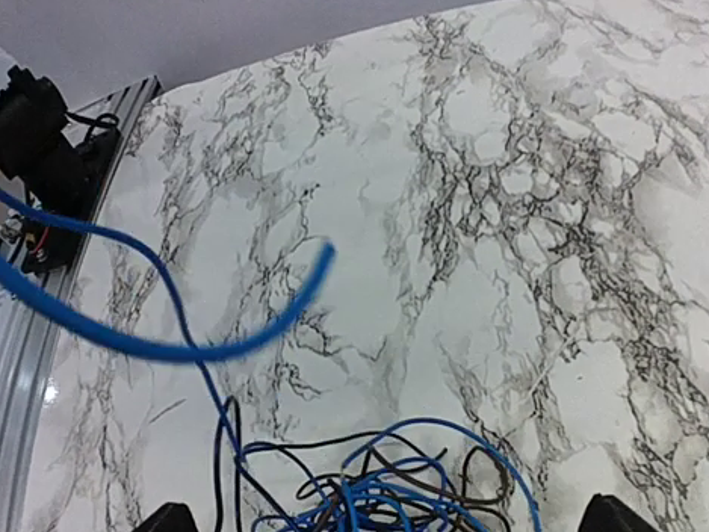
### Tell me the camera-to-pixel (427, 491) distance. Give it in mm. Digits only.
229

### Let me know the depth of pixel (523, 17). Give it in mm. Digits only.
476

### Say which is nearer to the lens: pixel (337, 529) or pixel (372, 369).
pixel (337, 529)

